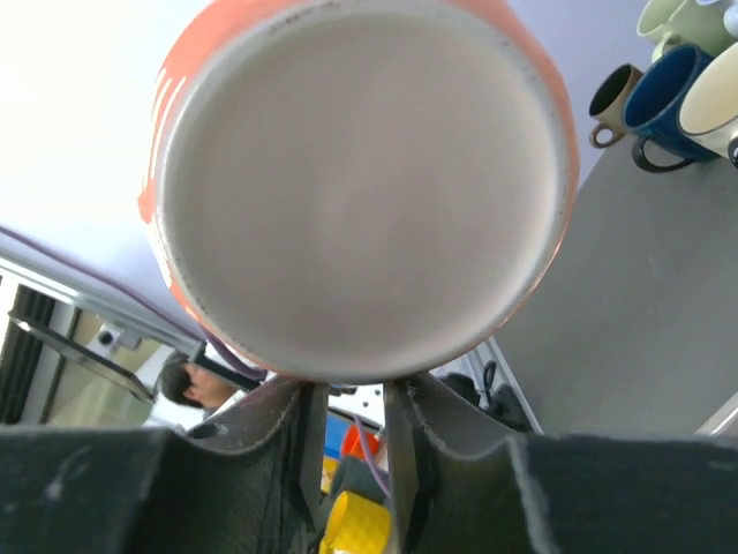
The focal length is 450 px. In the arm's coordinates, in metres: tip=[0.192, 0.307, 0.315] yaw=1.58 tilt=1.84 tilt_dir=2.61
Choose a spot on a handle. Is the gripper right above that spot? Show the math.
Handle: pixel (641, 161)
Going straight down, the gripper lands: right of the picture
Error right in the picture: about 0.187 m, after correcting for the viewing angle (in raw pixels, the point is left of the landing spot)
Error up in the picture: about 0.333 m
Picture right, in the arm's axes = (cos(yaw), sin(yaw)) = (cos(1.58), sin(1.58)) = (-0.009, 1.000)
Picture up, in the arm's axes = (-sin(yaw), cos(yaw)) = (-1.000, -0.009)
Move = error right * picture right + error up * picture up = 0.187 * (-0.009, 1.000) + 0.333 * (-1.000, -0.009) = (-0.335, 0.184) m
Goal = tip + move = (0.192, 0.307) + (-0.335, 0.184) = (-0.143, 0.491) m
Distance to move = sqrt((-0.335)^2 + 0.184^2) = 0.382 m
Lined up (within 0.02 m)? 0.382 >= 0.02, so no
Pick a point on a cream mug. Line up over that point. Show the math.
Cream mug: pixel (708, 114)
Going straight down, the gripper lands: right of the picture
Error right in the picture: about 0.225 m, after correcting for the viewing angle (in raw pixels, the point is left of the landing spot)
Error up in the picture: about 0.263 m
Picture right, in the arm's axes = (cos(yaw), sin(yaw)) = (cos(1.58), sin(1.58)) = (-0.009, 1.000)
Picture up, in the arm's axes = (-sin(yaw), cos(yaw)) = (-1.000, -0.009)
Move = error right * picture right + error up * picture up = 0.225 * (-0.009, 1.000) + 0.263 * (-1.000, -0.009) = (-0.265, 0.223) m
Goal = tip + move = (0.192, 0.307) + (-0.265, 0.223) = (-0.073, 0.530) m
Distance to move = sqrt((-0.265)^2 + 0.223^2) = 0.346 m
Lined up to begin with (within 0.02 m)? 0.346 >= 0.02, so no
